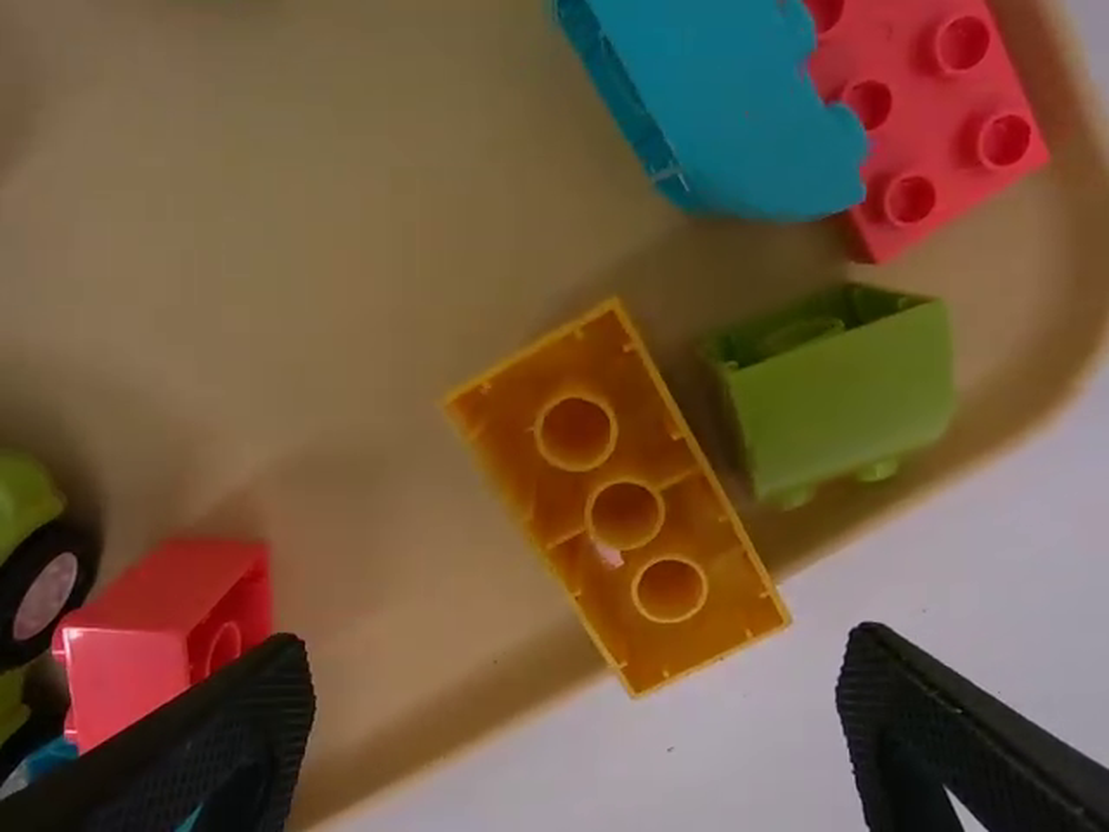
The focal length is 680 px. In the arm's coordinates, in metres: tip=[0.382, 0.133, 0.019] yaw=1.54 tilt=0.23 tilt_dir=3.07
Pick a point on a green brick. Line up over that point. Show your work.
Green brick: pixel (841, 390)
Going straight down, the gripper lands at: (571, 597)
Gap right in the image ≈ 0.040 m
Gap up in the image ≈ 0.036 m
Image right, in the arm's axes = (cos(yaw), sin(yaw)) = (cos(1.54), sin(1.54)) = (0.031, 1.000)
Image up, in the arm's axes = (-sin(yaw), cos(yaw)) = (-1.000, 0.031)
Move = gap right × image right + gap up × image up = 0.040 × (0.031, 1.000) + 0.036 × (-1.000, 0.031) = (-0.035, 0.041) m
New position = tip + move = (0.382, 0.133) + (-0.035, 0.041) = (0.347, 0.174) m
Length of the move = √((-0.035)² + 0.041²) = 0.054 m
Already lined up (within 0.02 m)? 0.054 ≥ 0.02, so no
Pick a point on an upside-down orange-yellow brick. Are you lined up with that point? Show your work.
Upside-down orange-yellow brick: pixel (619, 503)
Going straight down, the gripper lands at: (571, 597)
Gap right in the image ≈ 0.009 m
Gap up in the image ≈ 0.015 m
Image right, in the arm's axes = (cos(yaw), sin(yaw)) = (cos(1.54), sin(1.54)) = (0.031, 1.000)
Image up, in the arm's axes = (-sin(yaw), cos(yaw)) = (-1.000, 0.031)
Move = gap right × image right + gap up × image up = 0.009 × (0.031, 1.000) + 0.015 × (-1.000, 0.031) = (-0.015, 0.009) m
New position = tip + move = (0.382, 0.133) + (-0.015, 0.009) = (0.367, 0.142) m
Length of the move = √((-0.015)² + 0.009²) = 0.017 m
Lined up (within 0.02 m)? 0.017 < 0.02, so yes
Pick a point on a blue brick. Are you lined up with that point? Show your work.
Blue brick: pixel (728, 104)
Going straight down, the gripper lands at: (571, 597)
Gap right in the image ≈ 0.021 m
Gap up in the image ≈ 0.076 m
Image right, in the arm's axes = (cos(yaw), sin(yaw)) = (cos(1.54), sin(1.54)) = (0.031, 1.000)
Image up, in the arm's axes = (-sin(yaw), cos(yaw)) = (-1.000, 0.031)
Move = gap right × image right + gap up × image up = 0.021 × (0.031, 1.000) + 0.076 × (-1.000, 0.031) = (-0.075, 0.023) m
New position = tip + move = (0.382, 0.133) + (-0.075, 0.023) = (0.307, 0.156) m
Length of the move = √((-0.075)² + 0.023²) = 0.078 m
Lined up (within 0.02 m)? 0.078 ≥ 0.02, so no
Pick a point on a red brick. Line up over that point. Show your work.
Red brick: pixel (936, 104)
Going straight down, the gripper lands at: (571, 597)
Gap right in the image ≈ 0.059 m
Gap up in the image ≈ 0.080 m
Image right, in the arm's axes = (cos(yaw), sin(yaw)) = (cos(1.54), sin(1.54)) = (0.031, 1.000)
Image up, in the arm's axes = (-sin(yaw), cos(yaw)) = (-1.000, 0.031)
Move = gap right × image right + gap up × image up = 0.059 × (0.031, 1.000) + 0.080 × (-1.000, 0.031) = (-0.078, 0.061) m
New position = tip + move = (0.382, 0.133) + (-0.078, 0.061) = (0.304, 0.194) m
Length of the move = √((-0.078)² + 0.061²) = 0.099 m
Already lined up (within 0.02 m)? 0.099 ≥ 0.02, so no
